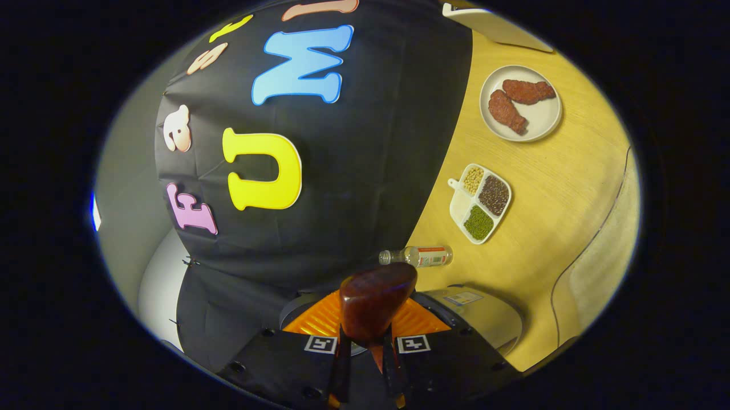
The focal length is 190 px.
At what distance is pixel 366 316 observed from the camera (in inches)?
2.56

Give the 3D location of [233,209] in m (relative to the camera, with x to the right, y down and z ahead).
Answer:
(-0.519, -0.001, 0.570)

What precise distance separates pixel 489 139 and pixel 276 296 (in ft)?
3.643

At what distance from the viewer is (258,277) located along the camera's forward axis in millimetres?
742

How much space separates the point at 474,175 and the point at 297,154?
483mm

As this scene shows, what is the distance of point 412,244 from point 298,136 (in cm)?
60.0

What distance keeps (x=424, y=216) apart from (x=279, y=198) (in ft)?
1.669

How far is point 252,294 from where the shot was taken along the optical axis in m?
0.719

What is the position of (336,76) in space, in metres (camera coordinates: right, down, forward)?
(-0.086, -0.426, 0.375)

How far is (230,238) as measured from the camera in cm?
63.5

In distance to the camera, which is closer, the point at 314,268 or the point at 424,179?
the point at 424,179

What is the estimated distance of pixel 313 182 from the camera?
1.803ft

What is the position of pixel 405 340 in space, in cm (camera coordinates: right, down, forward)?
(1.7, 6.7, 6.1)

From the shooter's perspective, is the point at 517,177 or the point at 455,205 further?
the point at 455,205

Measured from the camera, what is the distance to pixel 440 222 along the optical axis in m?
0.530

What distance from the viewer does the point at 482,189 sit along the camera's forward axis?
350 mm

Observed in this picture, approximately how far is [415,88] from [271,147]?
18.59 inches

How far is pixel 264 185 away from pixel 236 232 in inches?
11.99

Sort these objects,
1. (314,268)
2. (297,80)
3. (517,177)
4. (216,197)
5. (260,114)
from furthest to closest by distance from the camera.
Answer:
(314,268) > (216,197) > (260,114) > (297,80) > (517,177)

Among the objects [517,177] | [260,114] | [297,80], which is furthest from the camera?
[260,114]

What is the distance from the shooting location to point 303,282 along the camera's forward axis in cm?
75.5

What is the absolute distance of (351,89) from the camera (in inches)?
15.89

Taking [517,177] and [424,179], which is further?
[424,179]
